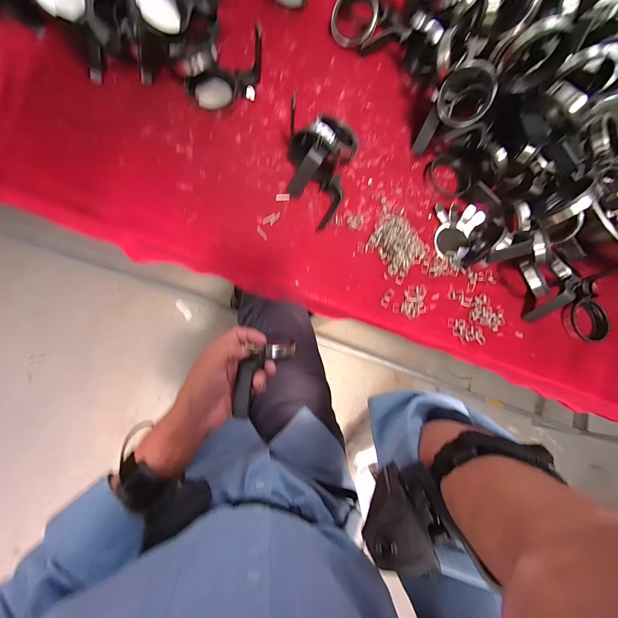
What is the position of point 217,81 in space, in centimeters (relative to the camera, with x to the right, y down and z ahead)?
(-13.2, -32.8, 41.2)

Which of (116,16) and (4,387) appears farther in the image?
(4,387)

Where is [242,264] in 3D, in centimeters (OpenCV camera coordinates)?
(-9.0, -6.1, 38.9)

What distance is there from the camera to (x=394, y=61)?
48.5cm

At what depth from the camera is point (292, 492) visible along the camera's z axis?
379 mm

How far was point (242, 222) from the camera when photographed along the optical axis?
39.7 cm

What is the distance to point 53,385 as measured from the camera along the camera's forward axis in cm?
89.3

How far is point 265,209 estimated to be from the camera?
409 millimetres

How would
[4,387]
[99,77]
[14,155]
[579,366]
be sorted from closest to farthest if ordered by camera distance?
[14,155]
[99,77]
[579,366]
[4,387]

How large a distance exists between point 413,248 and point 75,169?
46.4 centimetres

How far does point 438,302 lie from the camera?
439 mm

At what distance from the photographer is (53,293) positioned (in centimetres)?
91.5

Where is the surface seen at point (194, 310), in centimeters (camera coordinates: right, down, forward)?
(-41.0, 0.7, 102.7)

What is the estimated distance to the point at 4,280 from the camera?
883 mm

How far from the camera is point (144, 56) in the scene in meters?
0.383

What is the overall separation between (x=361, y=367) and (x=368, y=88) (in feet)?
2.932

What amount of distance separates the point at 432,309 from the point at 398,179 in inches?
8.46

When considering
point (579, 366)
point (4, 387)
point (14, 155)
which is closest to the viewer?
point (14, 155)

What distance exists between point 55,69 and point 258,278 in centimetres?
37.5

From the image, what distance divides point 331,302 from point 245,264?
131 mm

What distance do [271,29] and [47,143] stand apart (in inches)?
14.37

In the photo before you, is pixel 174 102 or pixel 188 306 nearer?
pixel 174 102

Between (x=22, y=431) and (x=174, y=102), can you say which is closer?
(x=174, y=102)
